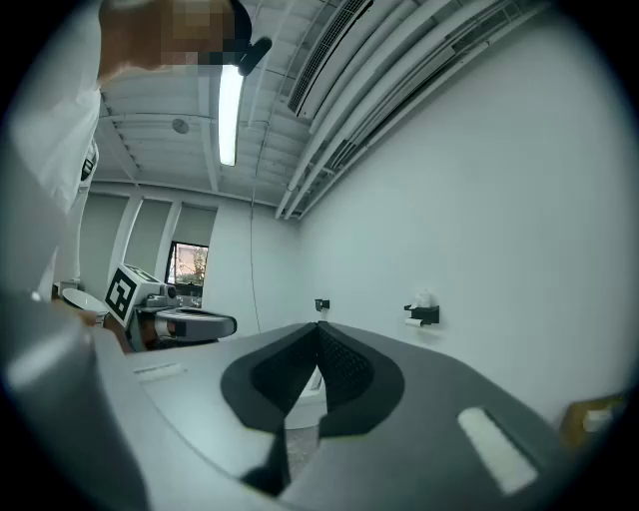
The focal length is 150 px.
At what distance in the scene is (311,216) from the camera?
8.481 feet

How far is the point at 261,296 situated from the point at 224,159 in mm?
2118

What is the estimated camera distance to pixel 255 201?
8.387 ft

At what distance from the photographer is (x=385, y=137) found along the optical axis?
115.7 centimetres

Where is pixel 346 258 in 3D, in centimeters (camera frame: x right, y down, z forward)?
(27.1, 7.6, 150.5)

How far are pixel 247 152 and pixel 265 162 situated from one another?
0.972 feet

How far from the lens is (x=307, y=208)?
2.53 metres

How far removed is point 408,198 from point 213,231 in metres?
2.82

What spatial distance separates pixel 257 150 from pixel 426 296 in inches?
94.61

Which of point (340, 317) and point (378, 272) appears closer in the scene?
point (378, 272)

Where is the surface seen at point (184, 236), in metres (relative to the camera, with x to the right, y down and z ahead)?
(-2.478, -0.281, 2.195)

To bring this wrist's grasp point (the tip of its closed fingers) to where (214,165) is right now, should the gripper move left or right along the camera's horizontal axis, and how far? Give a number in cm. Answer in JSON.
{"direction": "left", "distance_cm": 151.5}

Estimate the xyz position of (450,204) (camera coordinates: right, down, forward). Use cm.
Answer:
(73.9, -26.8, 67.4)

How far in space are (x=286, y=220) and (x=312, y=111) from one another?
6.823 ft

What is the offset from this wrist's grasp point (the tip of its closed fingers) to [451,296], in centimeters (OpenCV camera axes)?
(69.2, 18.4, 51.3)

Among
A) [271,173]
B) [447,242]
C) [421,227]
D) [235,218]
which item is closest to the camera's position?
[447,242]

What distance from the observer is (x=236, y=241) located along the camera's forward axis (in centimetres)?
244.2

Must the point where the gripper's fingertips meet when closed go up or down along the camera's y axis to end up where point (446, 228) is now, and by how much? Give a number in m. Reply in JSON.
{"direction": "up", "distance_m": 0.184}

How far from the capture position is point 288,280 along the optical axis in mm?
2673

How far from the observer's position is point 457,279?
608mm

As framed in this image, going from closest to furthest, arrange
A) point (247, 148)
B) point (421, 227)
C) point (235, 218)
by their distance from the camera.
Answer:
point (421, 227) → point (247, 148) → point (235, 218)

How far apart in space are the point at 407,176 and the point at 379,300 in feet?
3.13

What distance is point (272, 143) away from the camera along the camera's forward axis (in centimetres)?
165.3

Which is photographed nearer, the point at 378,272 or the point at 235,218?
the point at 378,272

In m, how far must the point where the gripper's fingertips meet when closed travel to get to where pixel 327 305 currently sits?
1.68

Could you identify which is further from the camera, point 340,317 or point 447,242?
point 340,317

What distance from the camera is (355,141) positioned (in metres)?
1.34
